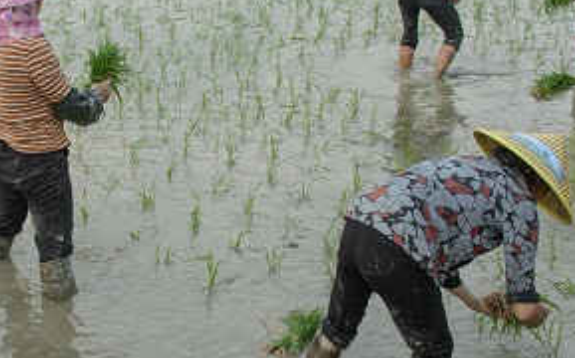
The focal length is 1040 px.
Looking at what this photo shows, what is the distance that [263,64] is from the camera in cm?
790

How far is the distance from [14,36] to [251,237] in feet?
5.53

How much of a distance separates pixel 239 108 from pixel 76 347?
3091 mm

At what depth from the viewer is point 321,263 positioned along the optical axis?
16.0 feet

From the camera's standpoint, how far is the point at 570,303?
4.61 m

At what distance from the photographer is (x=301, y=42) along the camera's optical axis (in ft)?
27.8

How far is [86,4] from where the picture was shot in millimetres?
9325

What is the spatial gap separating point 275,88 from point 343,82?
0.55 meters

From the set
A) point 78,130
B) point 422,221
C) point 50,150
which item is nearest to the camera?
point 422,221

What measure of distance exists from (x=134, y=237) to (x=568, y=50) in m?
4.79

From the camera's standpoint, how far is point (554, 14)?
9721 mm

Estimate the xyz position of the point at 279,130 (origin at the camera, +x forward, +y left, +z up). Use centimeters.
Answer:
(658, 5, 31)

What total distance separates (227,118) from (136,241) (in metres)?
1.89

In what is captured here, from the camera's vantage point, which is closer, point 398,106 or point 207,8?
point 398,106

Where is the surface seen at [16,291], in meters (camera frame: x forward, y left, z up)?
(4.51, 1.19, -0.50)

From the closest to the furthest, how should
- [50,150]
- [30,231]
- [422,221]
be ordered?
1. [422,221]
2. [50,150]
3. [30,231]

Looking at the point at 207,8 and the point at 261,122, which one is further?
the point at 207,8

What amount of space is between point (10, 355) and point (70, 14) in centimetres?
545

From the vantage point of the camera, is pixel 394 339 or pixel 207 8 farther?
pixel 207 8

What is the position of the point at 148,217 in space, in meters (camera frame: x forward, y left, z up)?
(5.30, 0.71, -0.20)

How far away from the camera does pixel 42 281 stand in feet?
14.5

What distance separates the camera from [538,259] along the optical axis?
4.93 metres

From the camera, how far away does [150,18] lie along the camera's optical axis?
29.4 feet
